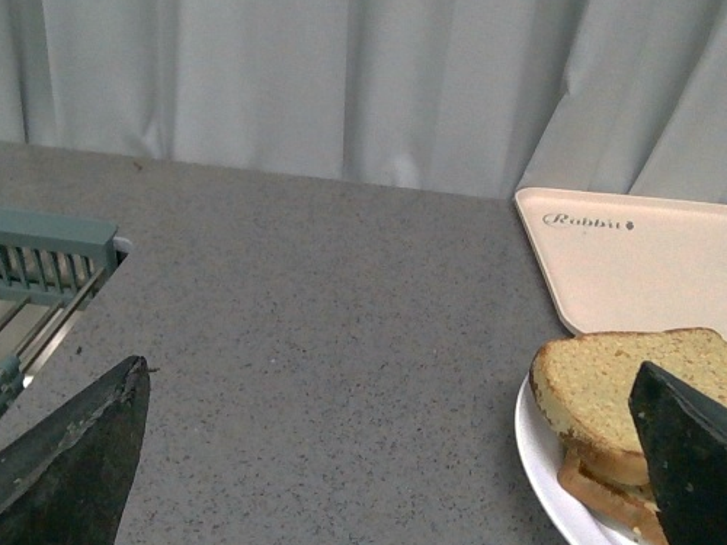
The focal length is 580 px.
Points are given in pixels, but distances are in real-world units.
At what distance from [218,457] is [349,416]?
3.50 inches

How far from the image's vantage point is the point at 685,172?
0.669 meters

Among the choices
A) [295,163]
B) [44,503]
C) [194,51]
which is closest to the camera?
[44,503]

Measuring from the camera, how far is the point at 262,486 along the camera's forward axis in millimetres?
333

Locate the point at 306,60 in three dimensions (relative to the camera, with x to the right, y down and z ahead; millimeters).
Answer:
(-62, -226, 614)

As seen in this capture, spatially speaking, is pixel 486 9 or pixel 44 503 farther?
pixel 486 9

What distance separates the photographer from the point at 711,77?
597mm

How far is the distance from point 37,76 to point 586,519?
721 millimetres

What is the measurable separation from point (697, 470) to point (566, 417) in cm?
24.9

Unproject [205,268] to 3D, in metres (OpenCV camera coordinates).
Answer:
(-0.143, -0.004, 0.517)

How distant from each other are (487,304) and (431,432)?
163 mm

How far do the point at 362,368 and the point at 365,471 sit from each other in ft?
0.300

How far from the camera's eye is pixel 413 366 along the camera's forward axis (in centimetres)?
43.5

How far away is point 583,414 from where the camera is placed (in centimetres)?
32.0

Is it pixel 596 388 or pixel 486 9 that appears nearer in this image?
pixel 596 388

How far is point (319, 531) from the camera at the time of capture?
1.031ft

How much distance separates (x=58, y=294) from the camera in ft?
1.837

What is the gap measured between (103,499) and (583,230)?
62.5cm

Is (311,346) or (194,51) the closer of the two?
(311,346)

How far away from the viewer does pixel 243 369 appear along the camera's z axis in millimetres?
412

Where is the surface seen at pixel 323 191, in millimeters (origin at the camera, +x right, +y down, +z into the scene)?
(-47, -94, 668)

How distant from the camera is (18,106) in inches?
26.94

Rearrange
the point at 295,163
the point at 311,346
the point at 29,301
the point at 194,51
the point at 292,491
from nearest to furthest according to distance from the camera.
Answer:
1. the point at 292,491
2. the point at 311,346
3. the point at 29,301
4. the point at 194,51
5. the point at 295,163
